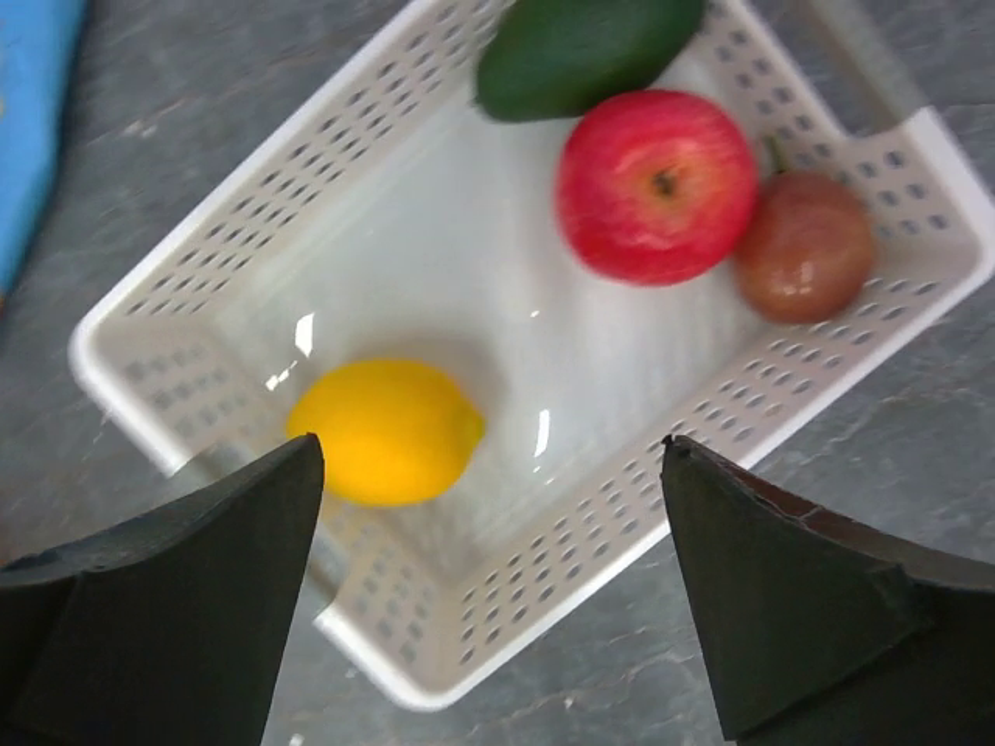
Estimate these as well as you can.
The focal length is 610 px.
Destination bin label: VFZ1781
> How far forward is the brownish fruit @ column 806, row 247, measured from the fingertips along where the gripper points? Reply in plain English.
That'd be 11 cm.
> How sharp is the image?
It is rather soft and slightly blurry, though the main objects are still easy to make out.
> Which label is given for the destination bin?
VFZ1781
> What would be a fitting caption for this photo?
Assorted produce in a white perforated basket, seen between two dark gripper fingers.
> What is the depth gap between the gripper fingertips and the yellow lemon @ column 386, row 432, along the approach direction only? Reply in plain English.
Roughly 6 cm ahead of the tips.
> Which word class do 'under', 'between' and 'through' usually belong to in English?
Prepositions
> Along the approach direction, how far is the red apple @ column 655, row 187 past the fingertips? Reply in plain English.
Something like 11 cm.
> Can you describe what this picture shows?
A white basket with holes in its sides sits on a dark grey, stone-like surface, holding a yellow lemon-like fruit, a red apple, a brownish round fruit and a dark green item, with two dark gripper fingers in the foreground and something blue at the left edge.
